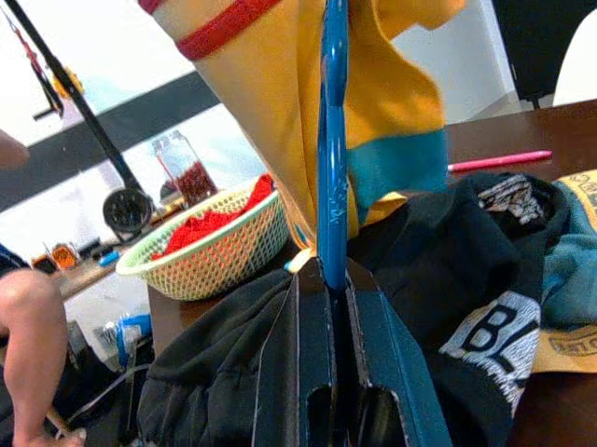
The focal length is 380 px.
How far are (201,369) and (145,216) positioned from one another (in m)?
0.941

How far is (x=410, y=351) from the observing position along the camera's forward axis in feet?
0.234

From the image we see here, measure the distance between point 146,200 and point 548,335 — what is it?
44.14 inches

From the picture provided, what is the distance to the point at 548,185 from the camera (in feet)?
1.004

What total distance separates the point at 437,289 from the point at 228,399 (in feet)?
0.566

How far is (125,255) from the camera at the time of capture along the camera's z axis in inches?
23.70

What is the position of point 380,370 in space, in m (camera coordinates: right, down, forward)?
(0.014, 0.027, 0.066)

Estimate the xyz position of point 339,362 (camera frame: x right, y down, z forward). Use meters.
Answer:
(0.008, 0.030, 0.078)

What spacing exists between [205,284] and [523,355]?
1.311ft

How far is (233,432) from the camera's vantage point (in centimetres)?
26.1

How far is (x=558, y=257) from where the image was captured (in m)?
0.254

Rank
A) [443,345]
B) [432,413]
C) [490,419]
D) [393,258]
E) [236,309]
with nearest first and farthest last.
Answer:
[432,413] → [490,419] → [443,345] → [393,258] → [236,309]

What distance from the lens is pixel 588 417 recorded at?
0.172 meters

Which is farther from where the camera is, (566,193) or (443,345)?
(566,193)

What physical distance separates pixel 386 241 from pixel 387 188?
3.84 inches

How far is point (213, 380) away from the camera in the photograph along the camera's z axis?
301 millimetres

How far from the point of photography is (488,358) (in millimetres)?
203

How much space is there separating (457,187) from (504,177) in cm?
5.4

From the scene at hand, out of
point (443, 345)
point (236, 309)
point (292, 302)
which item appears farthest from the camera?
point (236, 309)

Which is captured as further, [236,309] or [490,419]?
[236,309]

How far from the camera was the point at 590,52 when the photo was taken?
93.1cm

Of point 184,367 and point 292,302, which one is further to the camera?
point 184,367

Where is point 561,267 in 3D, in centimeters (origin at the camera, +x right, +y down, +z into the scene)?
(17.3, 3.2, 24.5)
